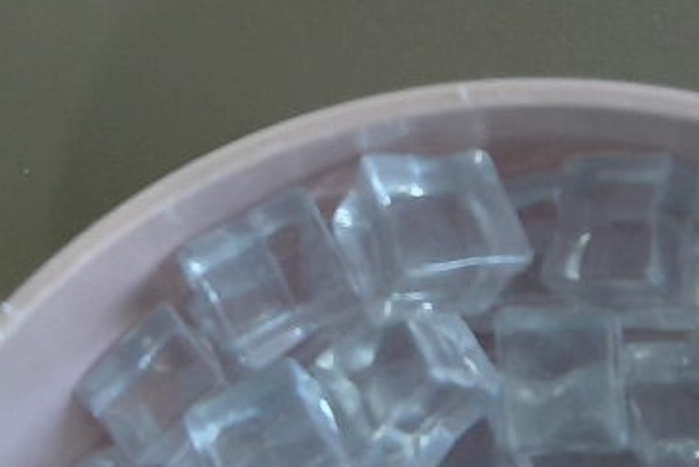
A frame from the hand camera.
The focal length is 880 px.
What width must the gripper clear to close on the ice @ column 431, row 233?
Around 3.0 centimeters
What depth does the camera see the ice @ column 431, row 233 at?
Around 14.3 centimeters
